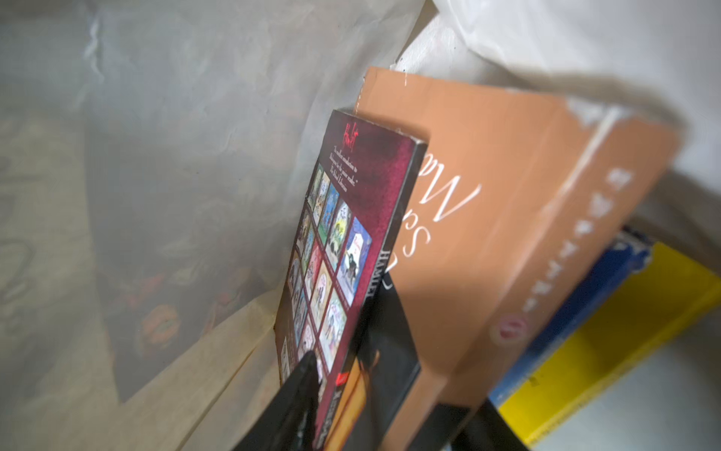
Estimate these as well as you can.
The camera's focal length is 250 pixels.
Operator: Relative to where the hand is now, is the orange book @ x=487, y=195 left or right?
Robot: right
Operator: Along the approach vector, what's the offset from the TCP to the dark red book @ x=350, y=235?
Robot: 3.0 centimetres
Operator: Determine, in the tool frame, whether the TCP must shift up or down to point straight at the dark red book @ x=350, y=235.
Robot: up
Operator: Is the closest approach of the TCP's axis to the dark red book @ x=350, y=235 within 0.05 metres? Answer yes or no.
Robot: yes
